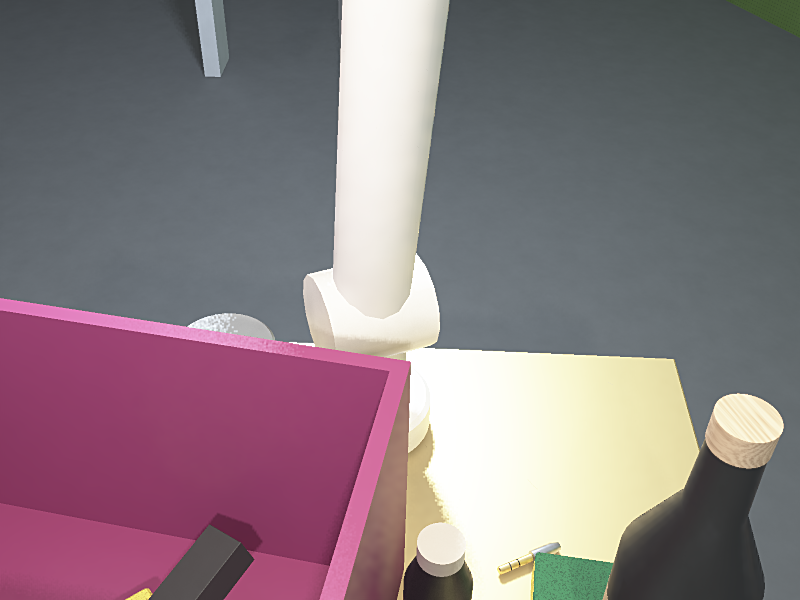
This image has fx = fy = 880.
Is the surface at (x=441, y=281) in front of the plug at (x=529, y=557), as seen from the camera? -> Nope
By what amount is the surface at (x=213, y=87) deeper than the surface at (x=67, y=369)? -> About 2207 mm
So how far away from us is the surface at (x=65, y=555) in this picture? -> About 680 mm
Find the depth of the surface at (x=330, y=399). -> About 559 mm
